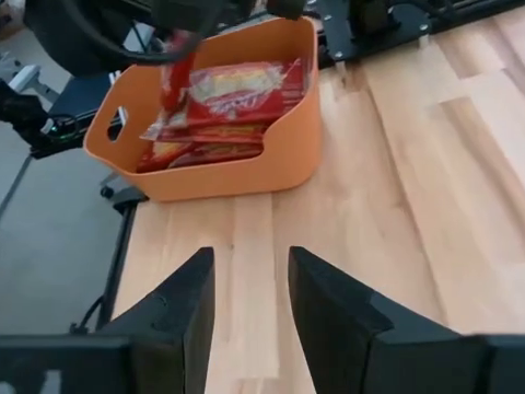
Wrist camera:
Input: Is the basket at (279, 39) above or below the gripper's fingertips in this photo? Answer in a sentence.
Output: The basket at (279, 39) appears above the gripper's fingertips in the photo.
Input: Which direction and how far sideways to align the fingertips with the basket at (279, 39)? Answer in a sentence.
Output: The lateral move that lines the hand up with the basket at (279, 39) is 5.9 cm to the right.
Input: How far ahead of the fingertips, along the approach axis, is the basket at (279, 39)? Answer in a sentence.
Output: The forward offset of the basket at (279, 39) from the gripper's fingertips along the gripper's pointing direction is 37.2 cm.
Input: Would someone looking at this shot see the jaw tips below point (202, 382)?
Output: No.
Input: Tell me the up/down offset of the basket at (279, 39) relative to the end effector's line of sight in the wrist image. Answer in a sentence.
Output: Looking through the wrist camera, the vertical separation between the gripper's forward line and the basket at (279, 39) is 8.7 cm up.
